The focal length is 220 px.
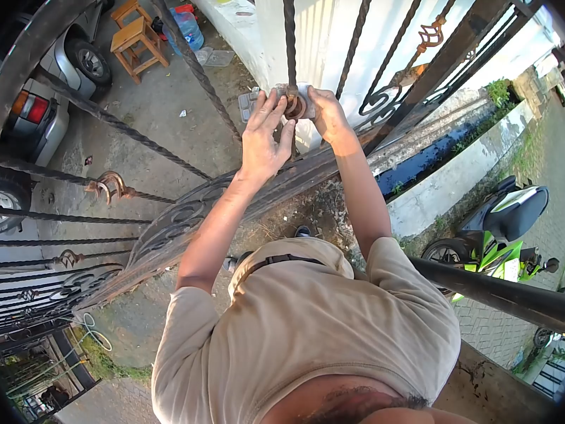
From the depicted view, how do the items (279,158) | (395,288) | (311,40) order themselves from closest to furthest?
(395,288)
(279,158)
(311,40)

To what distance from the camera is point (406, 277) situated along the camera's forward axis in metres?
0.273

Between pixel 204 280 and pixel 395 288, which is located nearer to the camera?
pixel 395 288

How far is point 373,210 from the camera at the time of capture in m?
0.391

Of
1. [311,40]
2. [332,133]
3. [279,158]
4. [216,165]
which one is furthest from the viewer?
[216,165]

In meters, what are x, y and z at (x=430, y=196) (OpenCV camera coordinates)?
(1.321, -0.135, 1.605)

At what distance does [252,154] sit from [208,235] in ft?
0.506

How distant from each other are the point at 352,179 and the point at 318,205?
103.8 cm

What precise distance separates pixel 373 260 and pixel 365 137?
669 mm

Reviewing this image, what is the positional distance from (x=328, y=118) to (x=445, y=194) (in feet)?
6.115

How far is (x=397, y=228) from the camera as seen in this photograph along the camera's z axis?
1579 millimetres

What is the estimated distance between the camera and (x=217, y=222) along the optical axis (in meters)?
0.353

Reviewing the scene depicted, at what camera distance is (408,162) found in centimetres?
199.6

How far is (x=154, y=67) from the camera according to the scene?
1354 millimetres

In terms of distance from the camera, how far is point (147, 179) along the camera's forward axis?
134.8cm

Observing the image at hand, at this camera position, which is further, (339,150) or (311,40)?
(311,40)

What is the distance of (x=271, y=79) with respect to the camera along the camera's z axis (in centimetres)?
97.6

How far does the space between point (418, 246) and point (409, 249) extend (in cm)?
10.9

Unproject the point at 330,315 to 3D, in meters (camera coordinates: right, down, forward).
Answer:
(0.063, 0.135, 0.257)

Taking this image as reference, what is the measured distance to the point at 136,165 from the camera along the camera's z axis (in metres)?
1.325

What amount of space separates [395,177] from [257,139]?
213.9cm

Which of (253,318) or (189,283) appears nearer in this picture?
(253,318)

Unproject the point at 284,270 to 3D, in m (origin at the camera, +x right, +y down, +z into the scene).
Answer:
(0.005, 0.115, 0.415)
